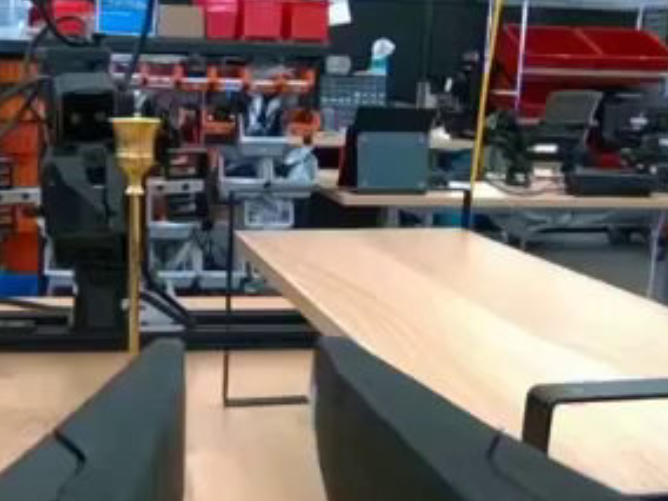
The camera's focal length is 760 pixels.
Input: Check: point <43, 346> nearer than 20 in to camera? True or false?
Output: False
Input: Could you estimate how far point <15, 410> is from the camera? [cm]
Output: Close to 57.6 cm.
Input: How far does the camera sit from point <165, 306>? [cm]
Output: That's 76.8 cm.
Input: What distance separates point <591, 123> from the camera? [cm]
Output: It's roughly 393.4 cm from the lens.
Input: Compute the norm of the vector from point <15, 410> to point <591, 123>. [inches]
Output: I'd say 146.7 in.
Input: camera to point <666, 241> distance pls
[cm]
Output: Depth: 310.6 cm.
